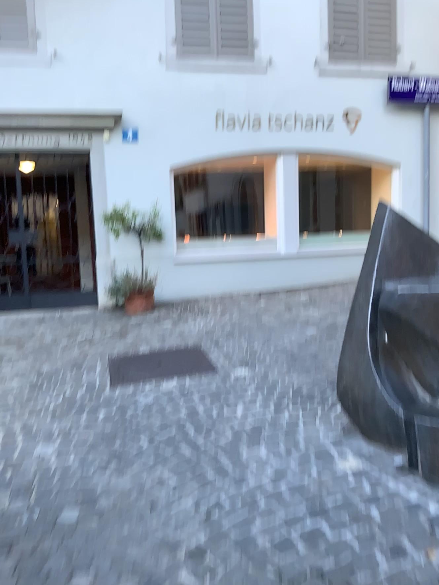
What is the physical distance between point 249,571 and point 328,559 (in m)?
0.29

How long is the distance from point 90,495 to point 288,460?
3.10 feet

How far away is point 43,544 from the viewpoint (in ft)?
6.71

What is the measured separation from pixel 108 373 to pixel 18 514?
163cm

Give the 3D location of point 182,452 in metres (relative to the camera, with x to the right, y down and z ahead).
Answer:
(-0.19, 0.83, 2.75)

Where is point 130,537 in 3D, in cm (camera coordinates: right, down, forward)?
(-35, 97, 210)

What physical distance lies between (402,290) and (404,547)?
1.06 metres

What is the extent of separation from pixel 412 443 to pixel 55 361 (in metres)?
2.92

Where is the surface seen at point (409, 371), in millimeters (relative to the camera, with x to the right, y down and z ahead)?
(861, 358, 2400)

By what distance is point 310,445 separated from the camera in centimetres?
267

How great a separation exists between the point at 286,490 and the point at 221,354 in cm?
207

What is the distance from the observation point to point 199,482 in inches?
96.6

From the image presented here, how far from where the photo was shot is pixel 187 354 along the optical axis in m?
4.23

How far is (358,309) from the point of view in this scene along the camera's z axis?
2.65 meters

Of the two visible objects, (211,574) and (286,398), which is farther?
(286,398)

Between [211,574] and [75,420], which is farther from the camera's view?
[75,420]

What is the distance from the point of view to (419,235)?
2.69 m

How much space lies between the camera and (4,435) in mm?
3199

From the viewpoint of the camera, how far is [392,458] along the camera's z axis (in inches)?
96.1

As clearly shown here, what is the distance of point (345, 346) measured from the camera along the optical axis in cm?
269
